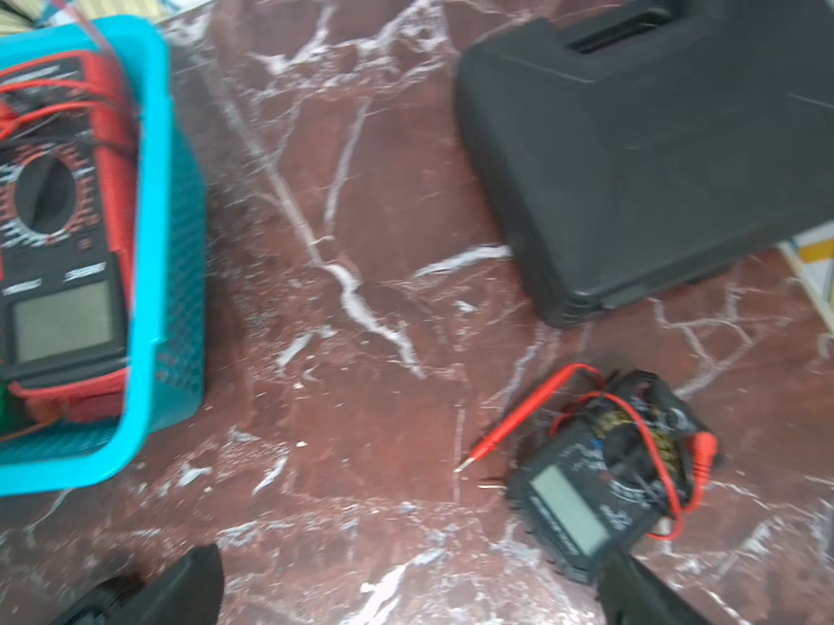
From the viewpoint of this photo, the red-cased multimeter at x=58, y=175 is two hundred twenty-nine millimetres away.
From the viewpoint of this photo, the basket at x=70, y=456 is one hundred ninety-five millimetres away.
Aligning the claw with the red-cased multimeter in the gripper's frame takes two hundred four millimetres left and sixty-eight millimetres up.
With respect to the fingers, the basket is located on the left.
